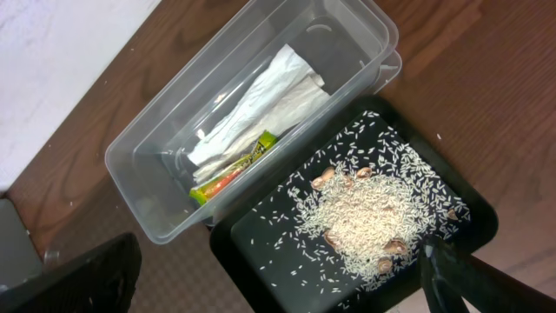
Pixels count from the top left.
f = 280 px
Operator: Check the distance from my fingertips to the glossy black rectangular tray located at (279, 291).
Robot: About 299 mm.
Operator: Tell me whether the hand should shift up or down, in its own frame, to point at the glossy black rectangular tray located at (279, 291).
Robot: Down.
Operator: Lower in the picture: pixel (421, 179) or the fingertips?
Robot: The fingertips.
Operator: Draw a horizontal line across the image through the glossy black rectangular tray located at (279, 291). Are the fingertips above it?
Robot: Yes.
